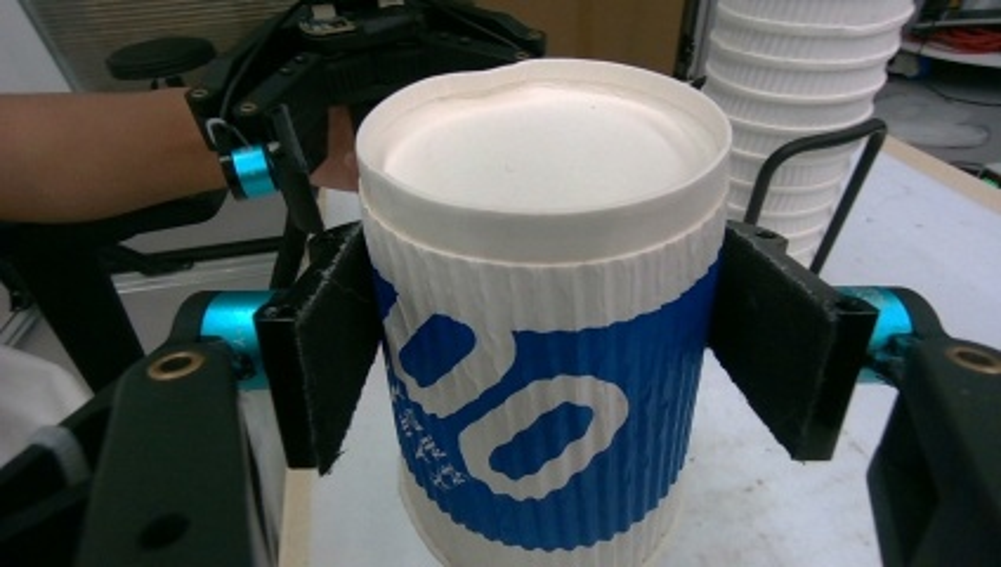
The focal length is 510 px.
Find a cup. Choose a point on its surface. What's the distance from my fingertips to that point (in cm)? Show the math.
Where the fingertips would meet: pixel (541, 312), depth ≈ 11.2 cm
Cup: pixel (544, 164), depth ≈ 7.8 cm
Ahead = object depth − fingertip depth = 7.8 − 11.2 = -3.4 cm
Right of the fingertips ≈ -0.2 cm
Down from the fingertips ≈ -2.4 cm
Distance = √(ahead² + right² + down²) = √((-3.4)² + (-0.2)² + (-2.4)²) = 4.2 cm
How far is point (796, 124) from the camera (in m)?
0.226
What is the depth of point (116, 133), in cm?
32.0
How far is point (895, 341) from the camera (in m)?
0.074
